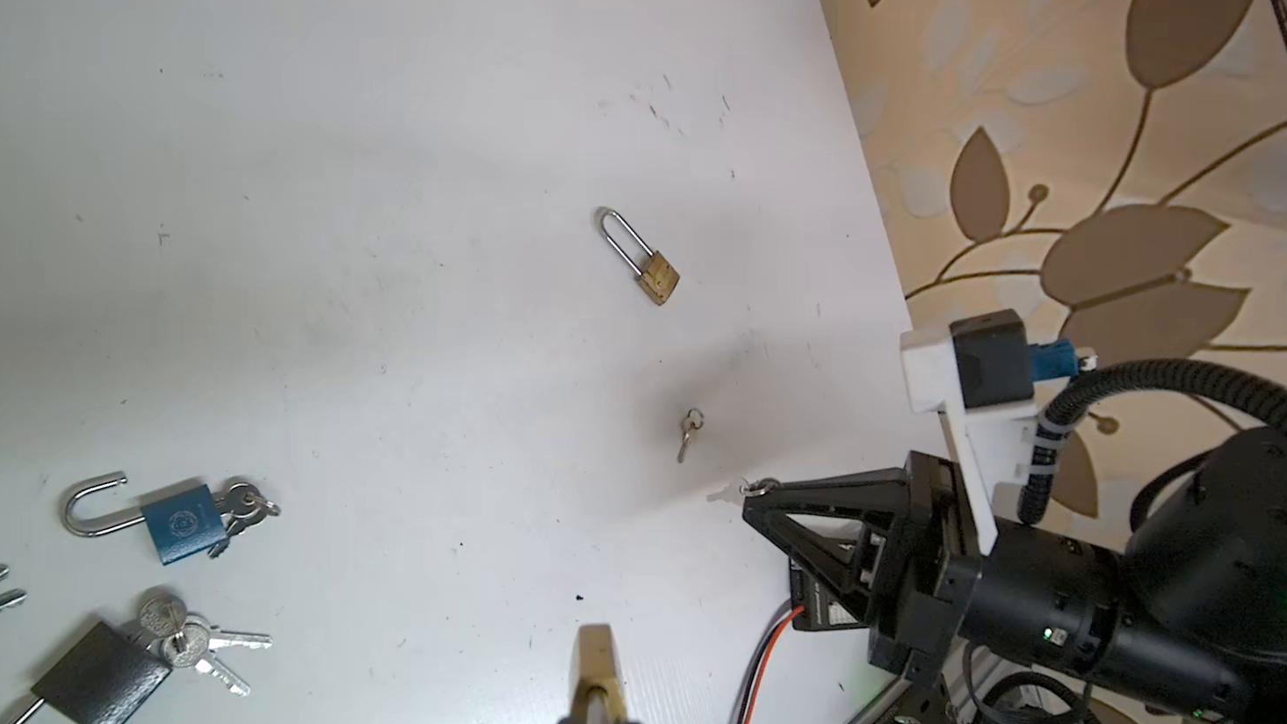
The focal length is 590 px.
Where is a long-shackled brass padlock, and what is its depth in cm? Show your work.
Location: (656, 278)
Edges: (598, 209), (670, 293)
Size in the image = sqrt((670 - 598)^2 + (293 - 209)^2) = 111 px
Real size: about 7.6 cm
Depth = focal length * real size / size in the image = 590 * 7.6 / 111 = 40.4 cm
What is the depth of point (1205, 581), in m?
0.202
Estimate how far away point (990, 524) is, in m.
0.250
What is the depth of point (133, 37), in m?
0.276
